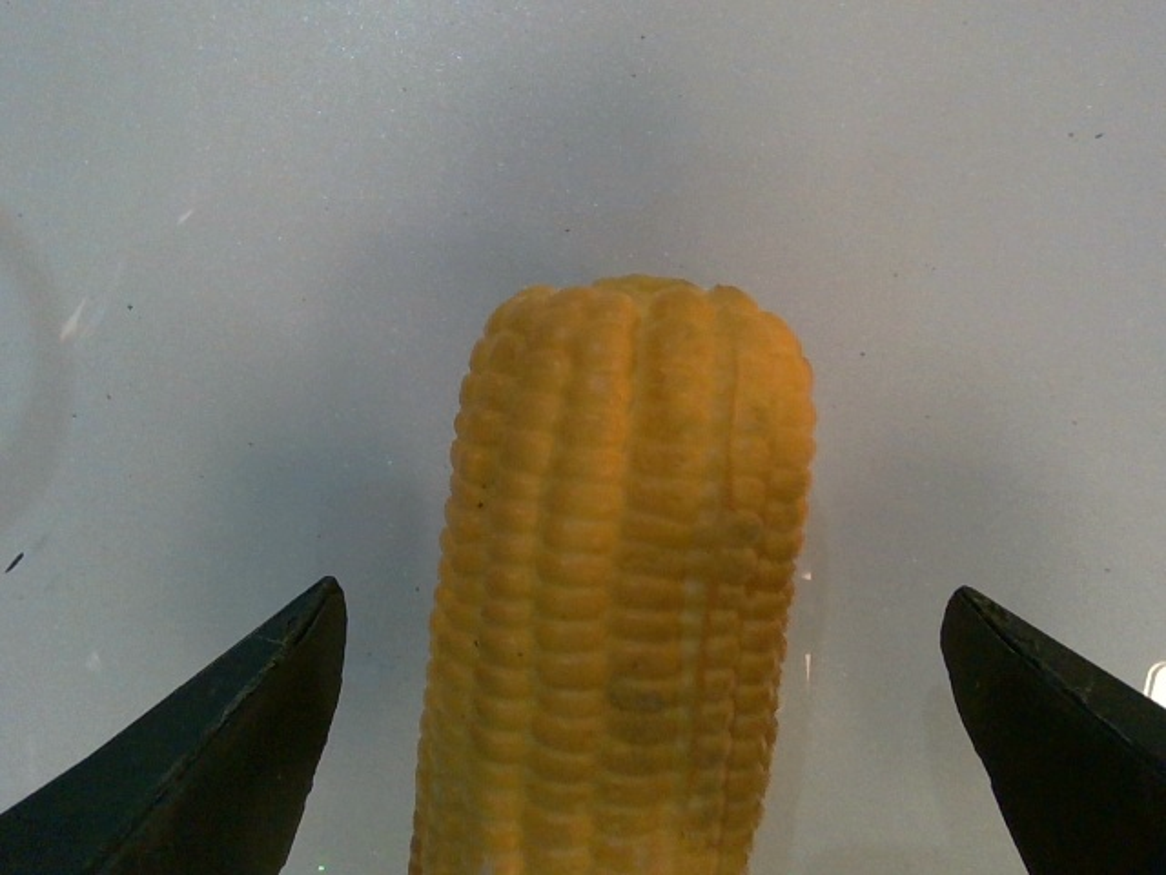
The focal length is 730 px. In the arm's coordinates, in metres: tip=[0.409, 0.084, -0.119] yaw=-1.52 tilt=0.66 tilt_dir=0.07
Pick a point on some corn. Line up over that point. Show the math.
Corn: pixel (622, 538)
Going straight down, the gripper lands at: (640, 608)
Offset right in the image ≈ -0.003 m
Offset up in the image ≈ 0.010 m
Image right, in the arm's axes = (cos(yaw), sin(yaw)) = (cos(-1.52), sin(-1.52)) = (0.051, -0.999)
Image up, in the arm's axes = (-sin(yaw), cos(yaw)) = (0.999, 0.051)
Move = offset right × image right + offset up × image up = -0.003 × (0.051, -0.999) + 0.010 × (0.999, 0.051) = (0.010, 0.004) m
Target = tip + move = (0.409, 0.084) + (0.010, 0.004) = (0.419, 0.088) m
Length of the move = √(0.010² + 0.004²) = 0.011 m
Already lined up (within 0.02 m)? 0.011 < 0.02, so yes
